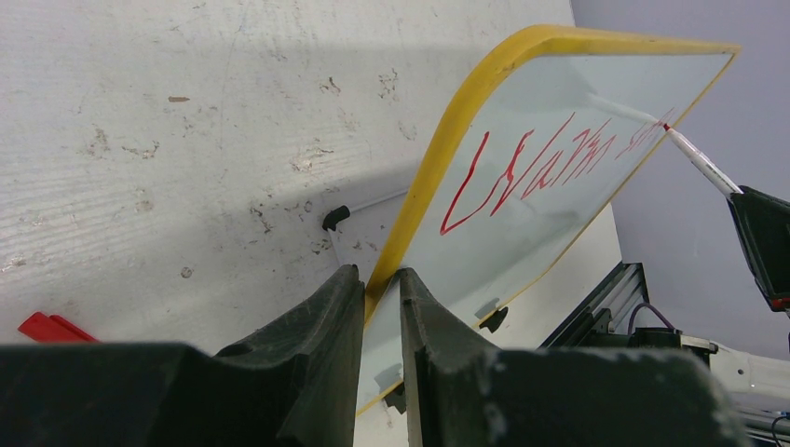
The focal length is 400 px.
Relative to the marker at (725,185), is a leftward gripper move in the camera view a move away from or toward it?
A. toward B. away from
B
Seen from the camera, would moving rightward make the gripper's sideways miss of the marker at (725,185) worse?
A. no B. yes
A
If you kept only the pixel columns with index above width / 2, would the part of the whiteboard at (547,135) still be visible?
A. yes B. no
A
